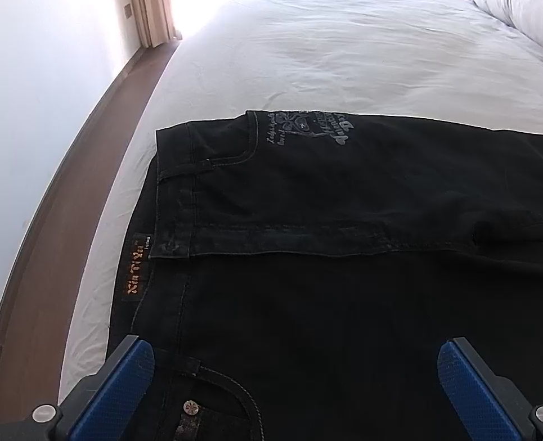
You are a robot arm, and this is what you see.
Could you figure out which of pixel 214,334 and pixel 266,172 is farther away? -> pixel 266,172
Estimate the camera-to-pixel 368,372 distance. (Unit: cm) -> 21.6
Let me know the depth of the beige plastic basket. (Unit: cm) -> No beige plastic basket in this image
